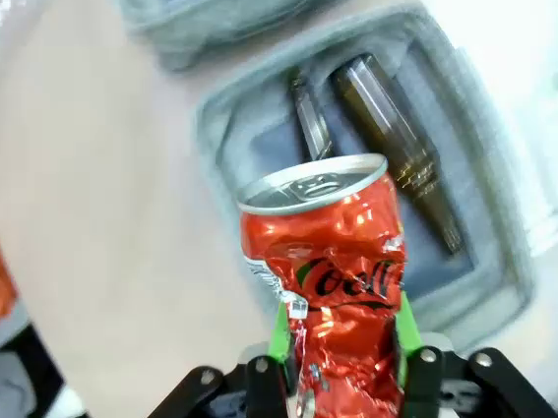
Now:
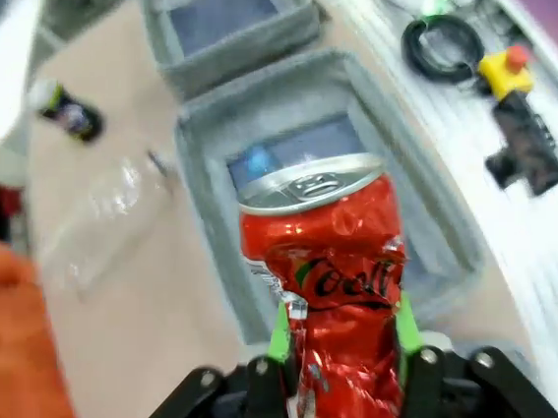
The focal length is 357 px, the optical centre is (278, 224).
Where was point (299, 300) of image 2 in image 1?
moved
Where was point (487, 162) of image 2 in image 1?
out of view
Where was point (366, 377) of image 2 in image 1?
moved
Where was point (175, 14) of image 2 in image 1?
out of view
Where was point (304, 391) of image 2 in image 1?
moved
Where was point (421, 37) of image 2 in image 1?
out of view
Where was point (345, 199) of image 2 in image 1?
moved
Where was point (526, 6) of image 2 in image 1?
out of view
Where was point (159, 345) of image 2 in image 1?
[57, 88]
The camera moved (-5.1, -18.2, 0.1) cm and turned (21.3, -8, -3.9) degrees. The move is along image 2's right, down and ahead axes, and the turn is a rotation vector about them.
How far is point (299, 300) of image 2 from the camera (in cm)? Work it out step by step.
In image 1: it moved, so can't triangulate
Depth by eye: about 11.8 cm
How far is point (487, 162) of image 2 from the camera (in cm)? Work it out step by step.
In image 1: out of view, so can't triangulate
Depth by eye: about 47.6 cm
